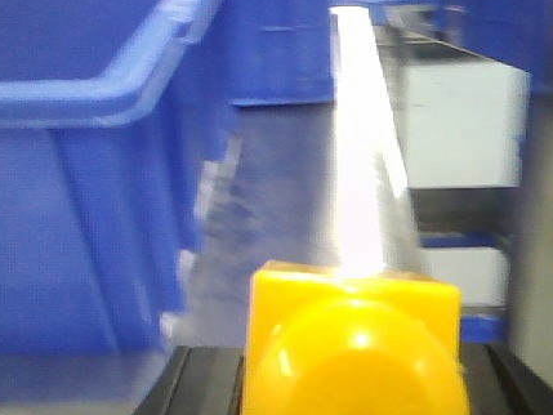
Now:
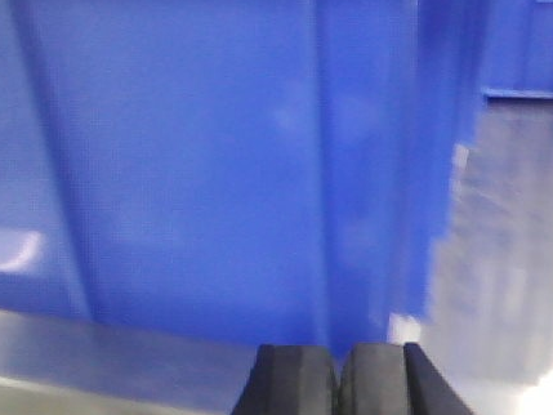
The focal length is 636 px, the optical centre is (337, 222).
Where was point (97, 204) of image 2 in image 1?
out of view
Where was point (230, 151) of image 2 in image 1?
[22, 233]
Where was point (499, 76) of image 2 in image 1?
[248, 89]
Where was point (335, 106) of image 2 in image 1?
[87, 200]
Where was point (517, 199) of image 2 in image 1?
[259, 201]
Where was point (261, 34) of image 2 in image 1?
[28, 165]
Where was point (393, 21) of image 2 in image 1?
[111, 152]
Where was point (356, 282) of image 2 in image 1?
[126, 299]
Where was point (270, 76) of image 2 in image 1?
[40, 188]
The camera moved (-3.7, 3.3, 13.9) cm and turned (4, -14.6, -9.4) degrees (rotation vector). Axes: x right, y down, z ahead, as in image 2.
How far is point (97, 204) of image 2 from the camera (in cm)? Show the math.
Same point in image 1: out of view, so can't triangulate
Depth ≈ 23.0 cm
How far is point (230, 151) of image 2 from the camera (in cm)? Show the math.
Same point in image 1: (22, 233)
Lens distortion: small
Without the rotation = (22, 233) rotated by (-4, 14.6, 9.4) degrees = (203, 240)
Disparity in y = 240 - 151 = 89 px
Pixels from centre = 240 - 222 = 18 px
Depth = (focal length × move down - pixels from centre × move ahead) / disparity = (636 × 3.3 - 18 × 13.9) / 89 = (2098.8 - 250.2) / 89 = 1848.6 / 89 = 20.8 cm
